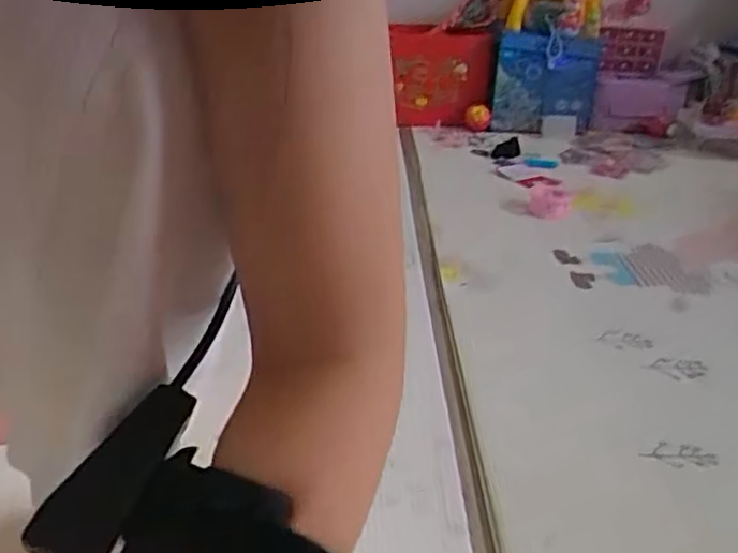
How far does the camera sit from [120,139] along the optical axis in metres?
0.223

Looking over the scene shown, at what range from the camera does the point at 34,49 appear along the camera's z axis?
0.212m

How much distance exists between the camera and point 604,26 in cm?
186.2

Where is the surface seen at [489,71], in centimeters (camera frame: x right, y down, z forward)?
(30.6, -52.1, 179.4)

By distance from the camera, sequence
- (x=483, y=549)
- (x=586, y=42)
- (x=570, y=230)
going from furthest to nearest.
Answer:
1. (x=586, y=42)
2. (x=570, y=230)
3. (x=483, y=549)

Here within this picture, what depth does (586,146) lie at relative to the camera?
166.7 cm

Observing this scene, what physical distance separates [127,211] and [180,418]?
8.6 centimetres

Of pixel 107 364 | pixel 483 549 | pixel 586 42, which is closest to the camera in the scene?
pixel 107 364

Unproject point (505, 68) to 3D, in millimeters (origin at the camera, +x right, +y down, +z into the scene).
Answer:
(328, -500, 1696)

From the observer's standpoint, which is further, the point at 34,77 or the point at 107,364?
the point at 107,364

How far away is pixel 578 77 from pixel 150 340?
1.588m

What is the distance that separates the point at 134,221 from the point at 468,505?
17.48 inches

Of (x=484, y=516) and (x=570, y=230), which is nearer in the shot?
(x=484, y=516)

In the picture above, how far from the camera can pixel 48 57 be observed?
0.698ft

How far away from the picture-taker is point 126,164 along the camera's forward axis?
0.225 m

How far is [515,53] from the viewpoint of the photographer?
1.697m

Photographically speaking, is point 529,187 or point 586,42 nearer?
point 529,187

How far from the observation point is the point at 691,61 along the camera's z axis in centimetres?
168.6

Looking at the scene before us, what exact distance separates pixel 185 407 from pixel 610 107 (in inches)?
65.24

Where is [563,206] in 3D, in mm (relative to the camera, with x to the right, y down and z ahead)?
(340, -123, 1235)

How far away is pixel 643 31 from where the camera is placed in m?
1.780

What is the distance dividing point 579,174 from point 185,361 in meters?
1.428

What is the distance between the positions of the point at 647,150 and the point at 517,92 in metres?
0.327
